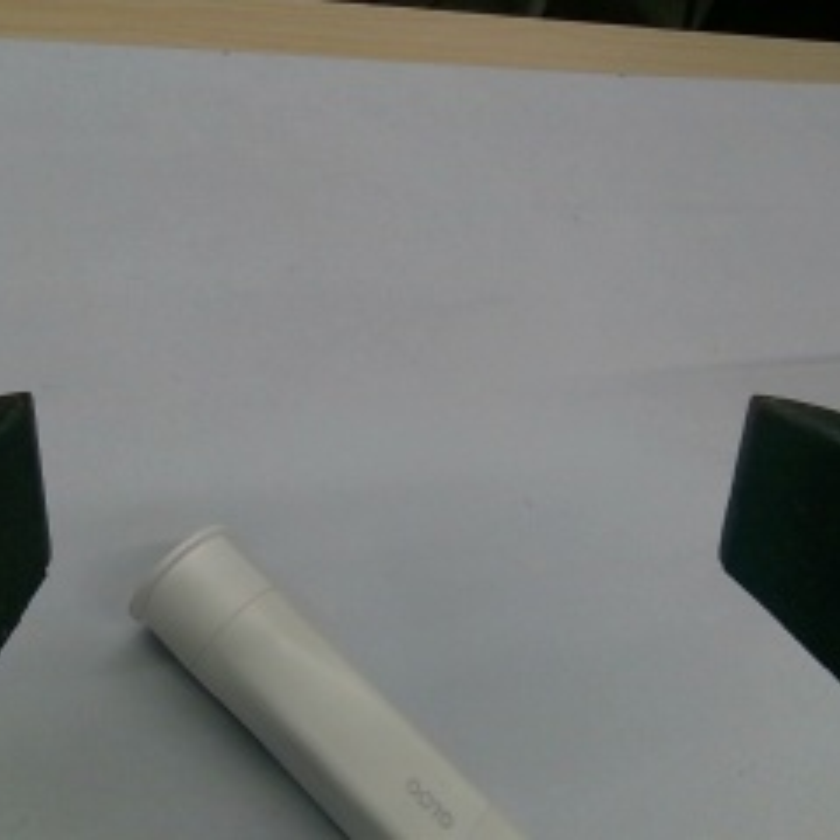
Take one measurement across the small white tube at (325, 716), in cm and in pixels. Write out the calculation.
Real size ≈ 2.3 cm
Edge pixels: (280, 762), (362, 680)
Apparent size = √((362 − 280)² + (762 − 680)²) = 116 px
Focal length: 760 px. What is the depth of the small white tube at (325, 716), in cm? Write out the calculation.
Depth = focal length × real size ÷ apparent size = 760 × 2.3 ÷ 116 = 15.1 cm
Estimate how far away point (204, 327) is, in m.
0.229
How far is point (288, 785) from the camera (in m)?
0.158
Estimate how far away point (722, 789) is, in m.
0.175
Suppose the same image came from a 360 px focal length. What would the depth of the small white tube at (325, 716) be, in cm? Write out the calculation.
Depth = focal length × real size ÷ apparent size = 360 × 2.3 ÷ 116 = 7.1 cm
